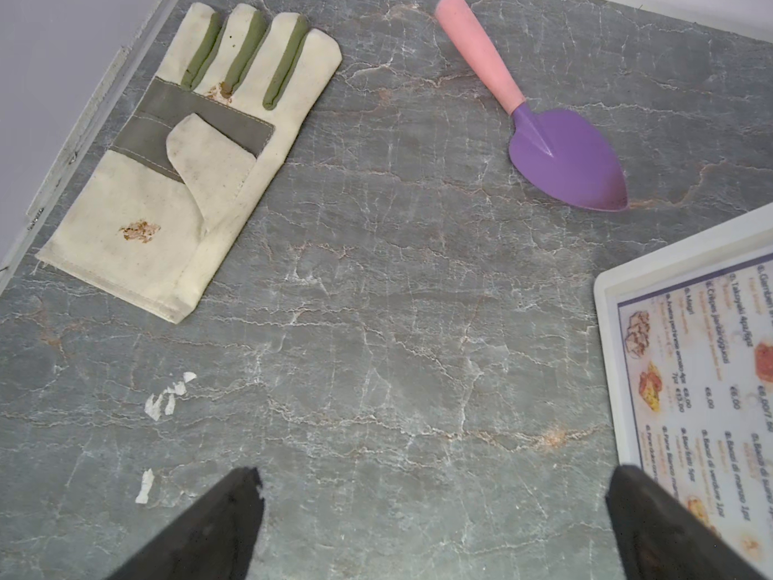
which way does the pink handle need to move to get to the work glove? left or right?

left

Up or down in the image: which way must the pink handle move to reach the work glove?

down

